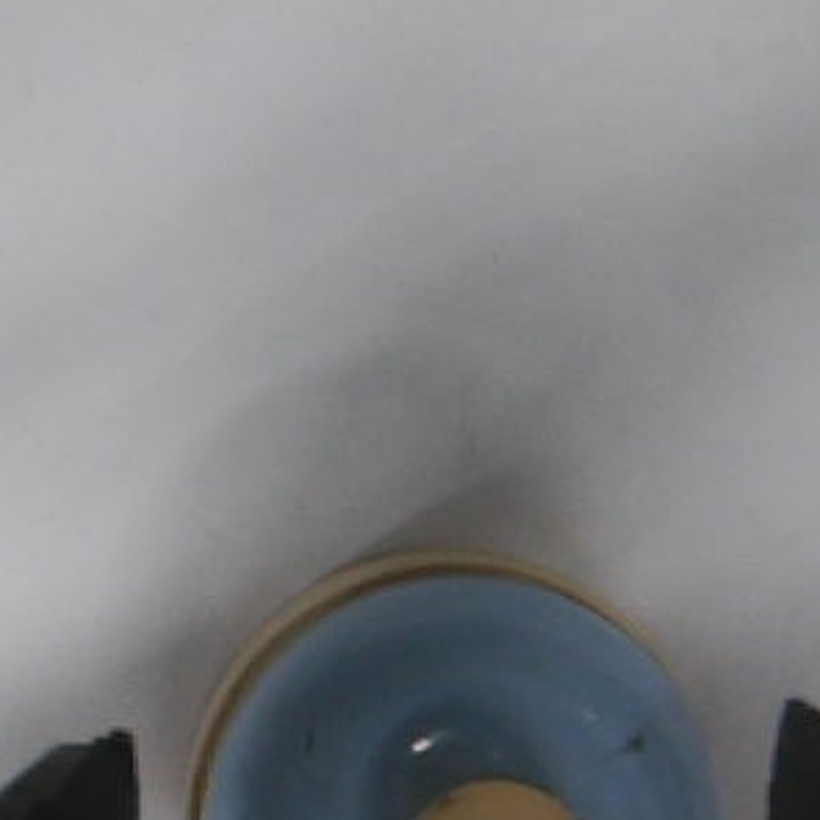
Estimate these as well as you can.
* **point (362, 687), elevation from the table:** 30mm
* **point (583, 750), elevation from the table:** 35mm
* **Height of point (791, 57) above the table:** 0mm
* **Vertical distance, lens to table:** 172mm
